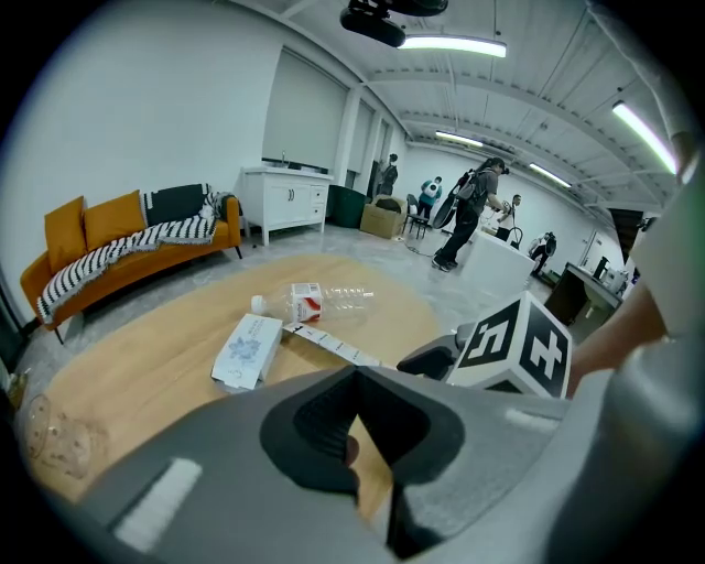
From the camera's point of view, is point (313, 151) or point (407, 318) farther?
point (313, 151)

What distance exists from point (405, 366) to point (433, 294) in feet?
4.282

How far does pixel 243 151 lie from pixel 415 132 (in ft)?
16.382

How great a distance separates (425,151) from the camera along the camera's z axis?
3.974 metres

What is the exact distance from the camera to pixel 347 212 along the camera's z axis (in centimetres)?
259.0

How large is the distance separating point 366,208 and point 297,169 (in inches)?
48.49

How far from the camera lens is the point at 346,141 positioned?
96.11 inches

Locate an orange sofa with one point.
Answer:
(120,238)

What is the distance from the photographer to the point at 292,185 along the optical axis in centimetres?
156.7

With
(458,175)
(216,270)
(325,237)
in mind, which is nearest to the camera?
(216,270)

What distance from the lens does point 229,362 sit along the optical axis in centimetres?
17.1

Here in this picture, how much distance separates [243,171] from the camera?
1373 millimetres

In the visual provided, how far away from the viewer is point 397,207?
8.102 feet

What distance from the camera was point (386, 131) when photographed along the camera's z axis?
10.917 ft

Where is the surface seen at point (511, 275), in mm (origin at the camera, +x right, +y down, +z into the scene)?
(1728, -91, 1461)

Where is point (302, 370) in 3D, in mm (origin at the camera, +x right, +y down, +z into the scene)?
(-79, 127, 222)

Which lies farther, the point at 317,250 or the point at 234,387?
the point at 317,250

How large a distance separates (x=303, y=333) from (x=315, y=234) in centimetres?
215.2
